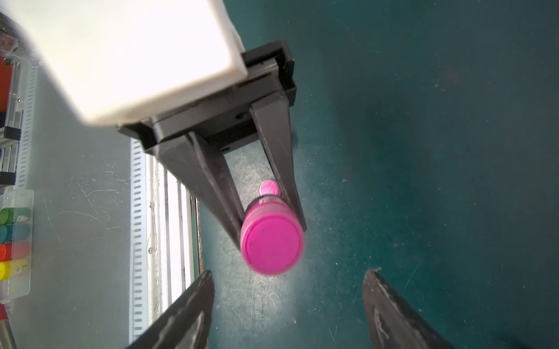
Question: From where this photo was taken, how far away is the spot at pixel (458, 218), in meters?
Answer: approximately 0.250m

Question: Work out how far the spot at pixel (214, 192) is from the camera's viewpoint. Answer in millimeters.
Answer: approximately 112mm

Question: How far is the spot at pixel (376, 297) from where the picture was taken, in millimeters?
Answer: approximately 85mm

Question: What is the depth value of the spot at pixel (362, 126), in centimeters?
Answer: approximately 29.8cm

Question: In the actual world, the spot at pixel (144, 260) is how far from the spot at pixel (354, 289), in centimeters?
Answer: approximately 36.4cm

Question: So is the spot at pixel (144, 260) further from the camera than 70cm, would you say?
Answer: no

